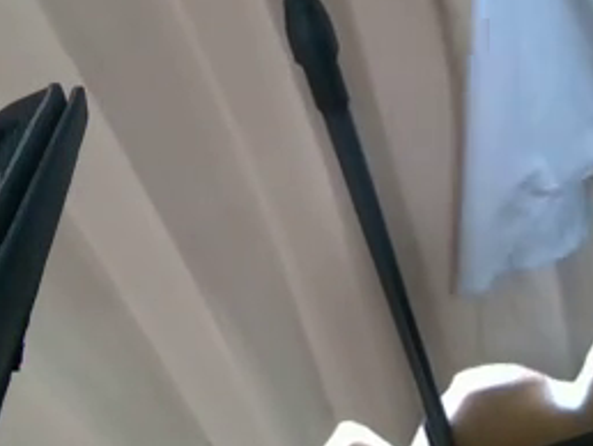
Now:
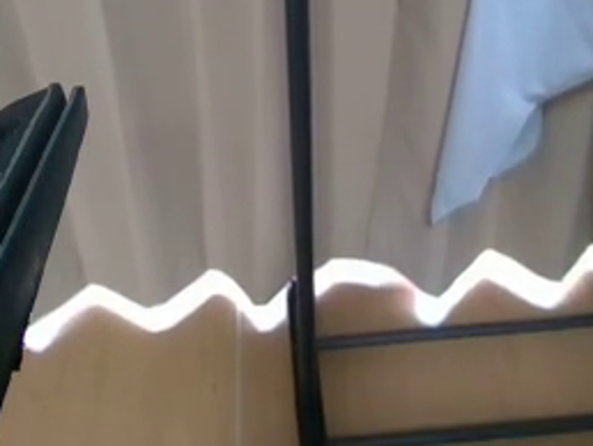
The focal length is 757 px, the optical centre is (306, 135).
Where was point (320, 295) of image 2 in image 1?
[454, 417]
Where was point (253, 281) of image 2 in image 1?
[387, 425]
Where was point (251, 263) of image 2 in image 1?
[378, 406]
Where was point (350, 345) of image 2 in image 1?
out of view
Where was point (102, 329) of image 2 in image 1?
out of view
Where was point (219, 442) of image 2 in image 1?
out of view
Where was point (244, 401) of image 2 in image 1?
out of view
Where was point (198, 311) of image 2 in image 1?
out of view
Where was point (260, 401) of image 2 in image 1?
out of view
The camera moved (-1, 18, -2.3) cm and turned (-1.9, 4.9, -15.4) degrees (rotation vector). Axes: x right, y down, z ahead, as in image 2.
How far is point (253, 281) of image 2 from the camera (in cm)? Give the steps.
Same point in image 1: (387, 425)
Lens distortion: small
With the camera's turn undone = (387, 425) rotated by (1.9, -4.9, 15.4) degrees = (247, 399)
Shift in y = 399 - 281 = 118 px
Pixels from centre = 399 - 135 = 264 px
Depth = (focal length * move down - pixels from centre * move ahead) / shift = (757 * 18 - 264 * (-2.3)) / 118 = (13626 - (-607.2)) / 118 = 14233.2 / 118 = 120.6 cm
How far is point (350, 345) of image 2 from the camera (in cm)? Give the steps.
Same point in image 1: out of view, so can't triangulate
Depth by eye ≈ 115.2 cm
